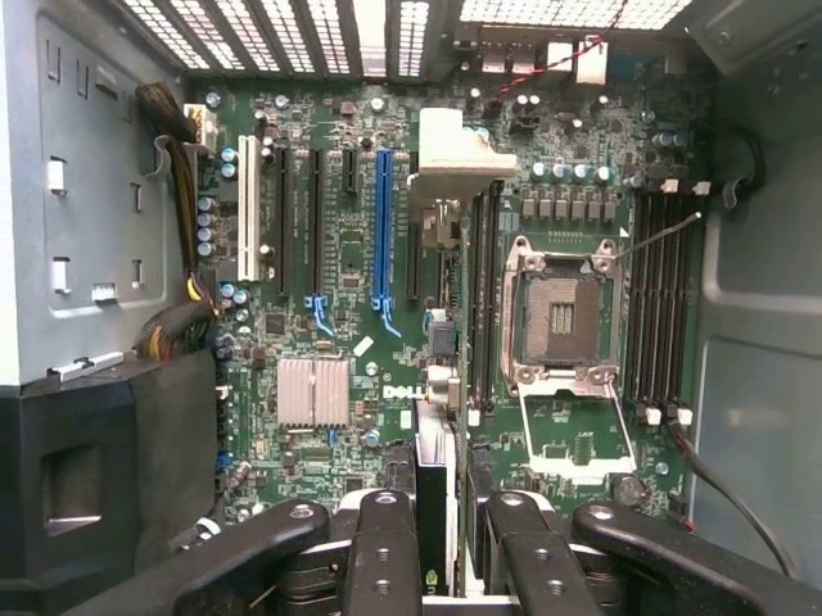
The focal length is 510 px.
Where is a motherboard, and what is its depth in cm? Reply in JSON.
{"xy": [357, 289], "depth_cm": 31.9}
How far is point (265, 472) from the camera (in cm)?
32.5
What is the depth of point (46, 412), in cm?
18.0
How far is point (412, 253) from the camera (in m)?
0.314
